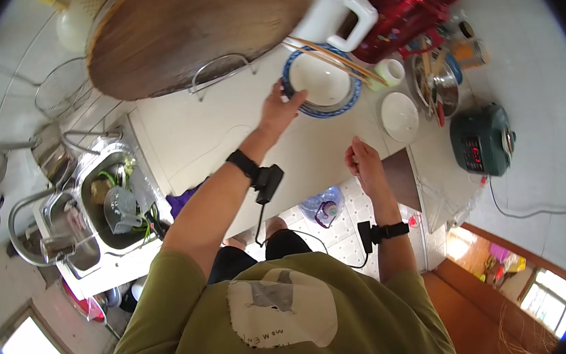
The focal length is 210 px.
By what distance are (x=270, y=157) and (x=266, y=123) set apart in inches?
6.55

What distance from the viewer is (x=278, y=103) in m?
0.389

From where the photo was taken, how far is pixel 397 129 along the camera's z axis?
52.9cm

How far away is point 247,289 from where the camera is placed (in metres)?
0.254

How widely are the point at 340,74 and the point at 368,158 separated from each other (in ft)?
0.692

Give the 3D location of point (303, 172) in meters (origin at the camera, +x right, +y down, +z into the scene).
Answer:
(0.055, -0.012, 0.556)

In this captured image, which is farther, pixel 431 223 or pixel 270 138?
pixel 431 223

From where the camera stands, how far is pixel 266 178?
0.357 metres

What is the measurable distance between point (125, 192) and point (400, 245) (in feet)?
2.653

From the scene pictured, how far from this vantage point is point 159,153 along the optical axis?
51.2 centimetres

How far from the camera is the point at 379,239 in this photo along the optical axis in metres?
0.399

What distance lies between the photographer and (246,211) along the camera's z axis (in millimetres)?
530

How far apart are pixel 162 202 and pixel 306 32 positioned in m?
0.587

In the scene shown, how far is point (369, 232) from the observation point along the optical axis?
0.412 metres

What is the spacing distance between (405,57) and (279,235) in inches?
27.83

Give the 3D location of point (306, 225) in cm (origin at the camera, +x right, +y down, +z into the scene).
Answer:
(16.1, 32.8, 141.4)

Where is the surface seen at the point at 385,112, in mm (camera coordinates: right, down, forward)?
(277, -176, 503)

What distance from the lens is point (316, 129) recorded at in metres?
0.547

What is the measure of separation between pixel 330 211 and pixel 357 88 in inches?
24.55
